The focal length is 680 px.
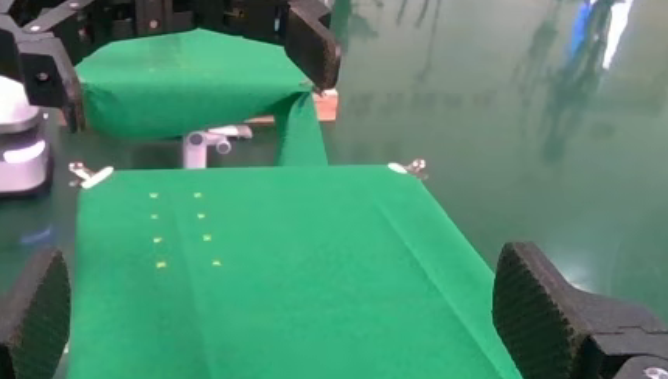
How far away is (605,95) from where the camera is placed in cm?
300.7

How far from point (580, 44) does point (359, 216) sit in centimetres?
287.6

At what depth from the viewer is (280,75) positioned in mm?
1515

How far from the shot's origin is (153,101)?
1.423 m

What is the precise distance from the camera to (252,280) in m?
0.875

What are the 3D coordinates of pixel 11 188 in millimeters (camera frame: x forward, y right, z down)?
(1893, -952, -5)

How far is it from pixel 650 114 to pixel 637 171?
525 millimetres

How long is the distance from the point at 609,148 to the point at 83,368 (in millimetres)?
2286

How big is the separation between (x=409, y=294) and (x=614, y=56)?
2.932 meters

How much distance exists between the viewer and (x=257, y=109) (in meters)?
1.496

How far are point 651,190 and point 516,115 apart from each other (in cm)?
60.9

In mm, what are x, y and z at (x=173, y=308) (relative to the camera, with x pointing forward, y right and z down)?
(811, -199, 146)

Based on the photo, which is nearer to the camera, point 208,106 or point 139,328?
point 139,328

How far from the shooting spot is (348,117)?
8.766ft

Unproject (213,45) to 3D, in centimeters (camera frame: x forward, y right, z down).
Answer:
(164.4, -29.7, -34.9)

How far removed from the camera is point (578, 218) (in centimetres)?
215.8

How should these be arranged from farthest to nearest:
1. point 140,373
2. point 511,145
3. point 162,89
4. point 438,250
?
point 511,145 > point 162,89 > point 438,250 > point 140,373

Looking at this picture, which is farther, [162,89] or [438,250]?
[162,89]

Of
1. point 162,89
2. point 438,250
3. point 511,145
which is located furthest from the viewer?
point 511,145

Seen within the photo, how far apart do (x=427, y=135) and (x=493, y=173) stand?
0.316 metres

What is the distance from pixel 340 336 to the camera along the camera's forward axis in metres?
0.798

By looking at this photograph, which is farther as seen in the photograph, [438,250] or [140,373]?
[438,250]

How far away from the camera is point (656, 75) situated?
3252mm
